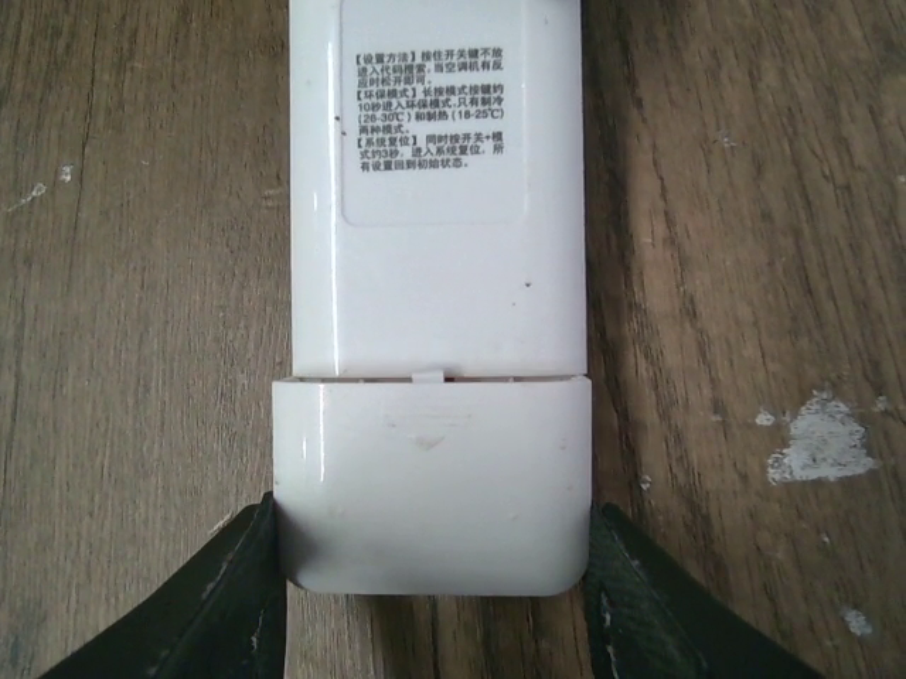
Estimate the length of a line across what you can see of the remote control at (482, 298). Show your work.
Real size ≈ 5.1 cm
Edges: (292, 298), (585, 298)
Size in pixels = 585 - 292 = 293 px
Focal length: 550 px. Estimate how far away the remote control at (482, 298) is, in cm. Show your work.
Depth = focal length * real size / size in pixels = 550 * 5.1 / 293 = 9.6 cm
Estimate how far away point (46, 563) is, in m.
0.12
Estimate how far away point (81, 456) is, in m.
0.12
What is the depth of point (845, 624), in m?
0.10
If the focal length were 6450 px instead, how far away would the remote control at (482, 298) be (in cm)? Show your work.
Depth = focal length * real size / size in pixels = 6450 * 5.1 / 293 = 112.3 cm
